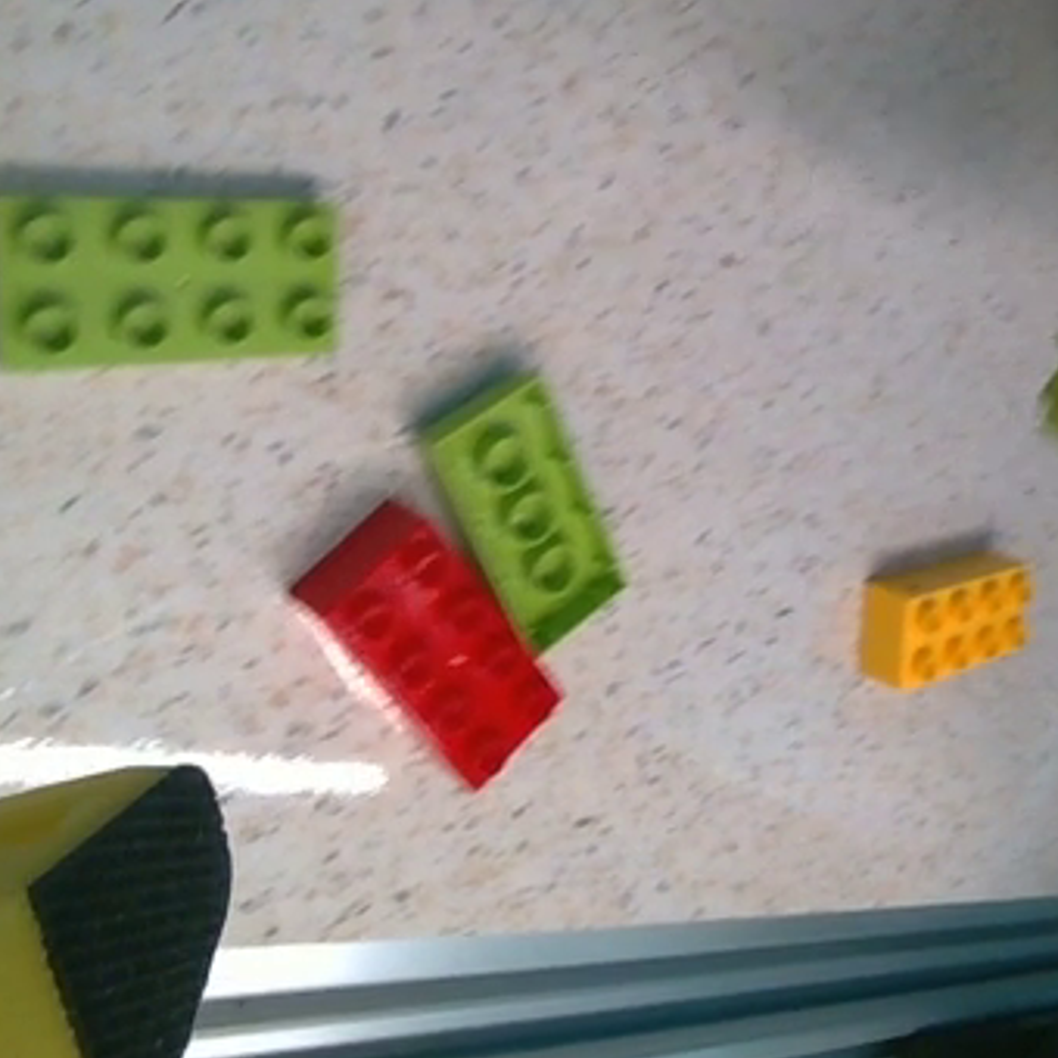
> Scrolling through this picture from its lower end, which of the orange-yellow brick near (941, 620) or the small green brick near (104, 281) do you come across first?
The orange-yellow brick
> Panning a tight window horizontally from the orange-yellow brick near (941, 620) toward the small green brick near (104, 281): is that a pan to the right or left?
Left
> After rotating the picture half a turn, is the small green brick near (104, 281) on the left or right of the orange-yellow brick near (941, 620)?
Right
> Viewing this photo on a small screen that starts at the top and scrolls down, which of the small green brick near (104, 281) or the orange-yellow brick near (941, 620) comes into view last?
The orange-yellow brick
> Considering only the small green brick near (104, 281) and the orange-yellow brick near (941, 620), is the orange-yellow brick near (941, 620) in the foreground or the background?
The background
